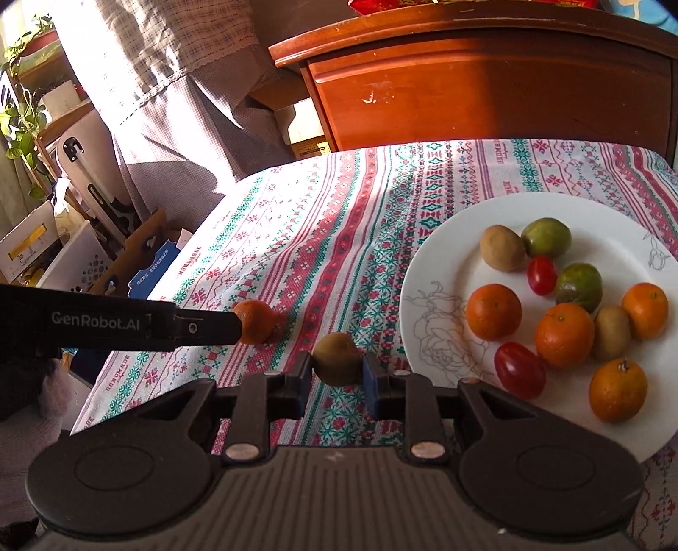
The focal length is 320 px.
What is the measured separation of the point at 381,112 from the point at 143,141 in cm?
44.3

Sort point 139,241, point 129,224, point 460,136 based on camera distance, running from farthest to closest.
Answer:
point 129,224 → point 139,241 → point 460,136

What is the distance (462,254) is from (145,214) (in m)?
0.653

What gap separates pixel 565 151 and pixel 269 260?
0.318m

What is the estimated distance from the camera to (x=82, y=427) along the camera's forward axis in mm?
190

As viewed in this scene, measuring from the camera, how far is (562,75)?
0.647ft

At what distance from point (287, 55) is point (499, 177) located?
10.28 inches

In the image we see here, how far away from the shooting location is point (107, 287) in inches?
18.60

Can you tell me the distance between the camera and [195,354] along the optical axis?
0.709 ft

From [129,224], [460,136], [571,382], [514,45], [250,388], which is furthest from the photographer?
[129,224]

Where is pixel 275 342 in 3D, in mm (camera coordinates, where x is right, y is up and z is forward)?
(-40, -38, 206)

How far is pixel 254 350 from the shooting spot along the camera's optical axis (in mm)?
207

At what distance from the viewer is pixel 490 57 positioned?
0.220m

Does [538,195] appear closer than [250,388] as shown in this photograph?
No

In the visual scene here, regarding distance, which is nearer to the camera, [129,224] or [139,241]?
[139,241]

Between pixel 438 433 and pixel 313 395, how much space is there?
0.384 feet

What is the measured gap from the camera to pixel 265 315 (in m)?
0.203

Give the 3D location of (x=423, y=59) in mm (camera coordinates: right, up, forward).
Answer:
(89, 229, 252)

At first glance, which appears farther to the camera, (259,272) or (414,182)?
(414,182)

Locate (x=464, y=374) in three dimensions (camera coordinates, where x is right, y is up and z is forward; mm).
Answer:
(63, -43, 140)

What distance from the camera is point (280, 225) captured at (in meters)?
0.308

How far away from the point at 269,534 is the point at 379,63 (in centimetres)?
36.3

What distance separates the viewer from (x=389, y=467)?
52 millimetres
